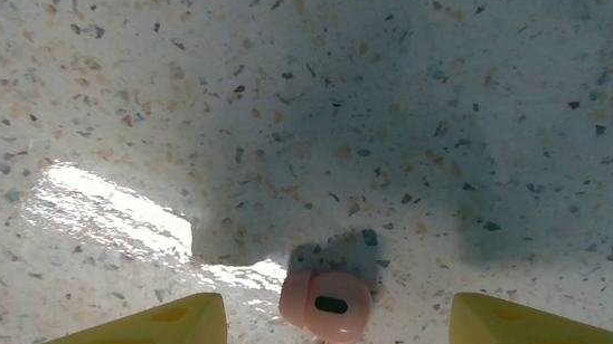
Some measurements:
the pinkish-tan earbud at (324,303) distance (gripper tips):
0.3 cm
